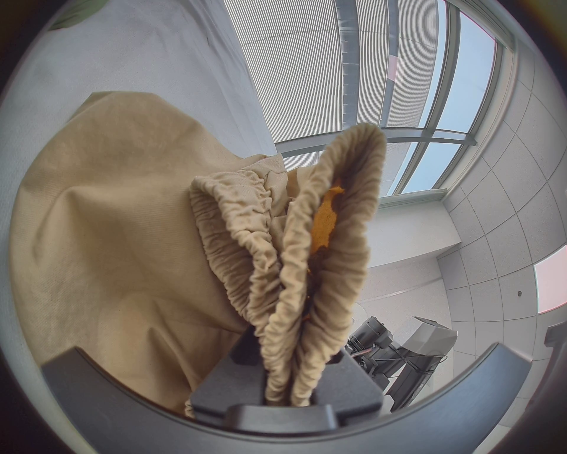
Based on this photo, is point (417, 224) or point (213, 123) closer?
point (213, 123)

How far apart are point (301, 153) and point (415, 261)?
97.52 inches

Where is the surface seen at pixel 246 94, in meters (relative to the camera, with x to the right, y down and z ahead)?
(-0.151, -0.543, 0.493)

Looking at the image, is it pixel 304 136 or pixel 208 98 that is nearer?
pixel 208 98

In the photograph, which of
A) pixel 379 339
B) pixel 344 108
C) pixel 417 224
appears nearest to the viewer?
pixel 379 339

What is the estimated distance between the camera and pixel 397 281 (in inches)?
87.51

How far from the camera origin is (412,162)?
4.915 feet

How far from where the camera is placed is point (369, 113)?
103.5 cm

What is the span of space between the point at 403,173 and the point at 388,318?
230.0 centimetres

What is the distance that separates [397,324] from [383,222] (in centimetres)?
181.8

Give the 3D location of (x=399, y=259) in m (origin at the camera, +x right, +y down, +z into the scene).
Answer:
(1.557, 0.434, 1.724)

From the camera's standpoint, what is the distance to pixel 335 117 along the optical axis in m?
1.084

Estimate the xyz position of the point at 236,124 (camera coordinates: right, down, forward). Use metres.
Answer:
(-0.127, -0.280, 0.362)

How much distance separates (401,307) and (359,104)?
2992 mm

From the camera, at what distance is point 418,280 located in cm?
213.9

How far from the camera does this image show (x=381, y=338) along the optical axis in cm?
18.3

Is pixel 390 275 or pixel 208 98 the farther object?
pixel 390 275

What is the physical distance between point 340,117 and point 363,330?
1.453m

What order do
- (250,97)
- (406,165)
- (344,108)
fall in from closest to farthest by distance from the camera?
(250,97) → (344,108) → (406,165)

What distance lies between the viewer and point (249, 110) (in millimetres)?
528

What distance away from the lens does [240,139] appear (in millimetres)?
381

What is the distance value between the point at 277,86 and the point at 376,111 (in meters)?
0.877

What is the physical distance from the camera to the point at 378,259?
1781 millimetres
